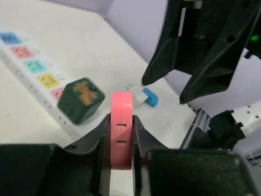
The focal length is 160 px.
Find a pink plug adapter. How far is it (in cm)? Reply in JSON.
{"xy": [121, 130], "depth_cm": 10.2}
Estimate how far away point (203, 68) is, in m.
0.165
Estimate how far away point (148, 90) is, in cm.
55.7
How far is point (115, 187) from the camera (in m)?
0.083
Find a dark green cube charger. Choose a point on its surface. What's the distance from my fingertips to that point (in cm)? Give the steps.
Where the fingertips would meet: pixel (123, 118), depth ≈ 14.9 cm
Dark green cube charger: pixel (80, 100), depth ≈ 25.5 cm
Ahead = object depth - fingertip depth = 25.5 - 14.9 = 10.6 cm
Right of the fingertips ≈ -7.3 cm
Down from the fingertips ≈ -1.6 cm
Distance = √(ahead² + right² + down²) = √(10.6² + (-7.3)² + (-1.6)²) = 13.0 cm
